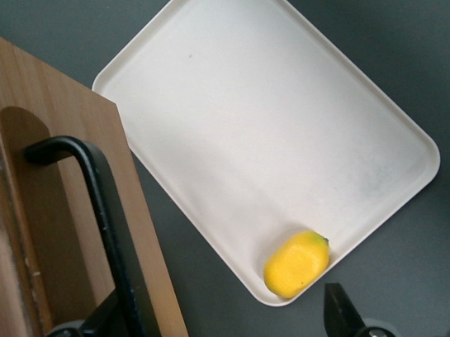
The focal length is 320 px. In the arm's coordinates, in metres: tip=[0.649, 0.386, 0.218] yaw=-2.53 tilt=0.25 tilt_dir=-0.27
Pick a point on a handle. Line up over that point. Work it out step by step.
Handle: pixel (111, 230)
Spot straight below the gripper: (272, 236)
Offset right in the image ~ -0.036 m
Offset up in the image ~ 0.032 m
Image right, in the arm's axes = (cos(yaw), sin(yaw)) = (cos(-2.53), sin(-2.53)) = (-0.819, -0.574)
Image up, in the arm's axes = (-sin(yaw), cos(yaw)) = (0.574, -0.819)
Move = offset right * image right + offset up * image up = -0.036 * (-0.819, -0.574) + 0.032 * (0.574, -0.819) = (0.048, -0.006) m
New position = tip + move = (0.649, 0.386) + (0.048, -0.006) = (0.697, 0.380) m
Distance to move = sqrt(0.048**2 + (-0.006)**2) = 0.048 m
Lined up already (within 0.02 m)? 0.048 >= 0.02, so no
